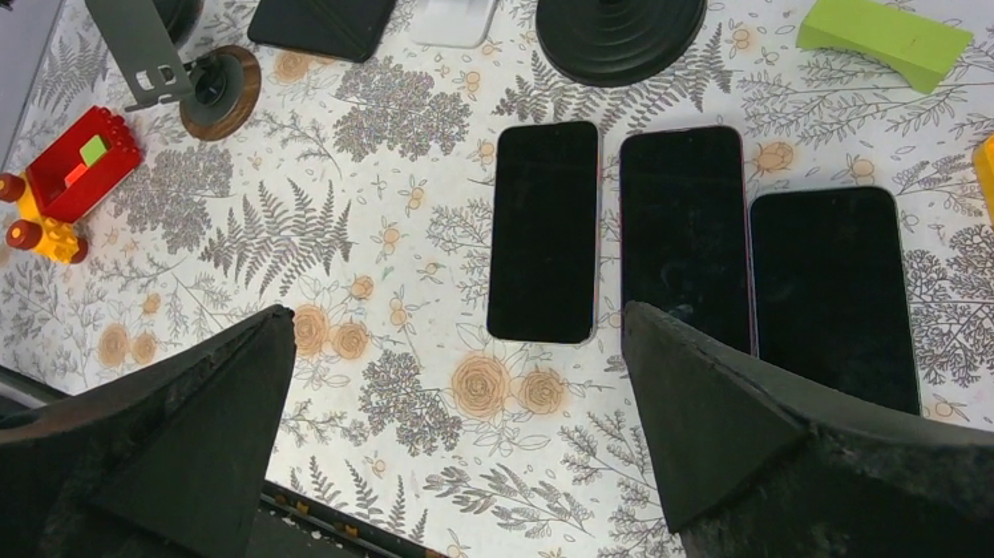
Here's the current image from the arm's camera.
**Give me the depth of the green block at pixel x=908, y=40.
A) 19.3 cm B) 30.0 cm**
B) 30.0 cm

**What distance is the floral table cover from the camera at?
A) 150.4 cm B) 75.1 cm C) 301.1 cm D) 37.5 cm**
D) 37.5 cm

**Confirm or deny: the glossy black smartphone at pixel x=548, y=172 is wider than 5 cm.
A) No B) Yes**
B) Yes

